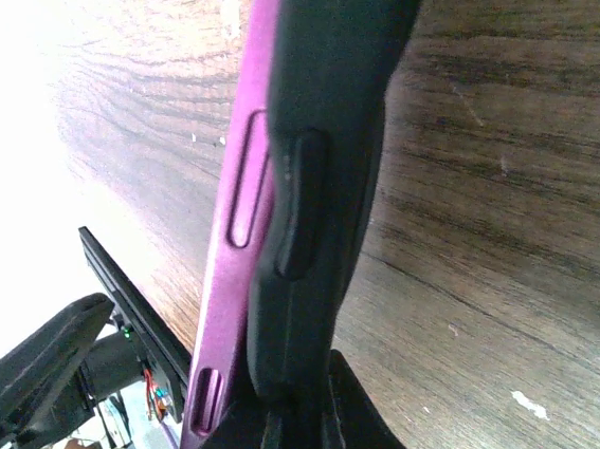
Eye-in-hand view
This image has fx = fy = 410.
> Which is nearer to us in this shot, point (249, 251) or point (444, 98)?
Point (249, 251).
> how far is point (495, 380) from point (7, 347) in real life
79.9 cm.
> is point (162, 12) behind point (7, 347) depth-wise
Nope.
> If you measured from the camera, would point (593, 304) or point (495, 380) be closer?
Point (593, 304).
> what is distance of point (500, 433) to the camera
11.7 cm.
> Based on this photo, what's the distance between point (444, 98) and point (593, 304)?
5.7 cm.
